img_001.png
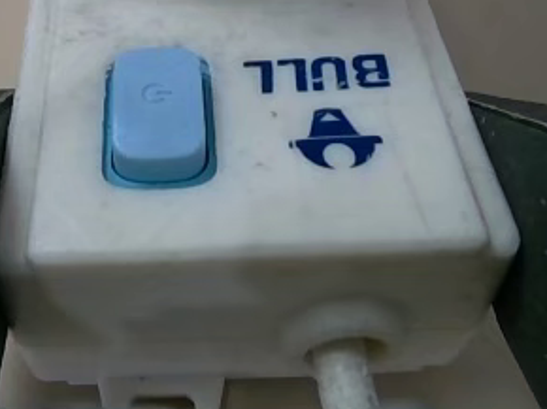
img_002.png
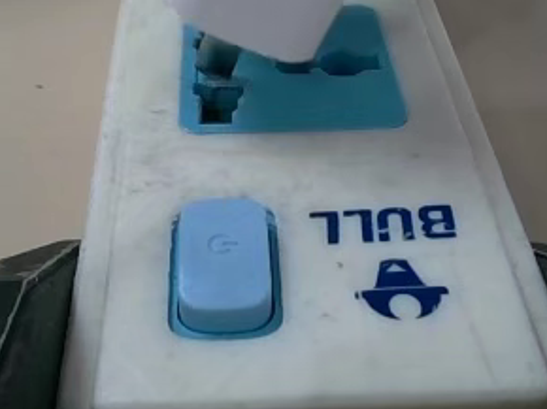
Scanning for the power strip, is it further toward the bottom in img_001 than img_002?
no

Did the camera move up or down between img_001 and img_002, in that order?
up

